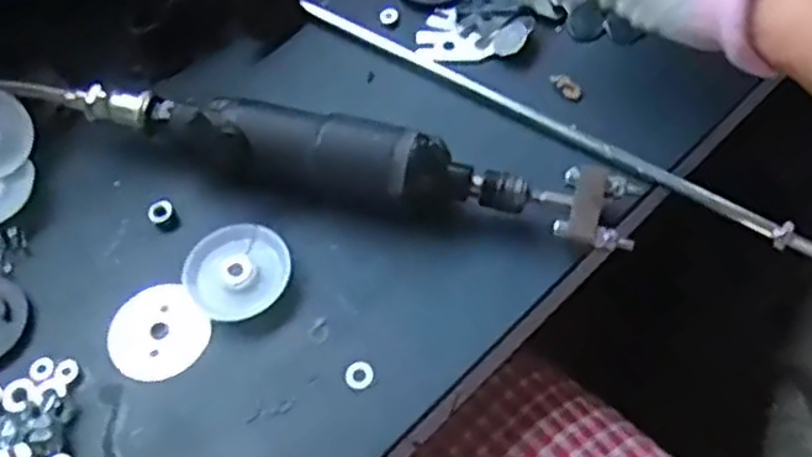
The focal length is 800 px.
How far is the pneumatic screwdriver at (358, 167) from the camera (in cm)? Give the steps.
Edges: (80, 100), (602, 210)
Actual size across the view ≈ 26.1 cm
Size in pixels = √((602 − 80)² + (210 − 100)²) = 533 px
Distance = focal length × actual size ÷ size in pixels = 800 × 26.1 ÷ 533 = 39.2 cm
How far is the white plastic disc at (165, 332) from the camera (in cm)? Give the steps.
Edges: (107, 333), (212, 333)
Actual size across the view ≈ 4.8 cm
Size in pixels = 212 − 107 = 105 px
Distance = focal length × actual size ÷ size in pixels = 800 × 4.8 ÷ 105 = 36.6 cm
